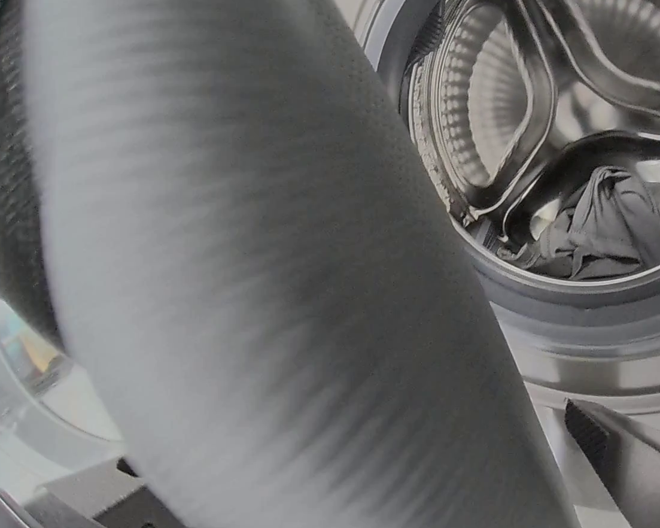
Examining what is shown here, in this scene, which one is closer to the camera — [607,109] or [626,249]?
[626,249]

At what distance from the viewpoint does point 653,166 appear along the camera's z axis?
10.43 inches

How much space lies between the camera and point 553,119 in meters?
0.34

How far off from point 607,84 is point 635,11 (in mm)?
120

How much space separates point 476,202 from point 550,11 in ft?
1.13

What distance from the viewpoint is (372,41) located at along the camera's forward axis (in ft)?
0.67

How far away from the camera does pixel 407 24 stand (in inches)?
7.55

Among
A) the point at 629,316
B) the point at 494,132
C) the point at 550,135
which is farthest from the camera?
the point at 494,132

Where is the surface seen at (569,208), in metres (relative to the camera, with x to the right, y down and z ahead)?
(0.312, -0.073, 0.325)

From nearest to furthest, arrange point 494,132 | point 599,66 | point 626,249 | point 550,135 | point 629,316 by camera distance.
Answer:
point 629,316 < point 626,249 < point 599,66 < point 550,135 < point 494,132

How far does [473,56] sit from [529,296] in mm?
399

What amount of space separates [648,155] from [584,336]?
320mm

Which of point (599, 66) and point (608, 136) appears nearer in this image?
point (599, 66)

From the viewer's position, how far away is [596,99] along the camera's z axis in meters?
0.28

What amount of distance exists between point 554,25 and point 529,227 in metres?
0.33

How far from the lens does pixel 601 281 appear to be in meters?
0.22

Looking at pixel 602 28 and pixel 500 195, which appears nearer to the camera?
pixel 602 28

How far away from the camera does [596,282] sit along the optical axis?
0.23m

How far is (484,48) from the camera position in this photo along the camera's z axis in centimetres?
37.9

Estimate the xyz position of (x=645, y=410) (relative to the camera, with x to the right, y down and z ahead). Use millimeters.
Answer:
(251, 132, 159)

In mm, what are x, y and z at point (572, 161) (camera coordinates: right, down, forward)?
(345, -150, 347)

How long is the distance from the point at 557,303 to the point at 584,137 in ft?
0.87

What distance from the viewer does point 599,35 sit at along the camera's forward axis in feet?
0.80
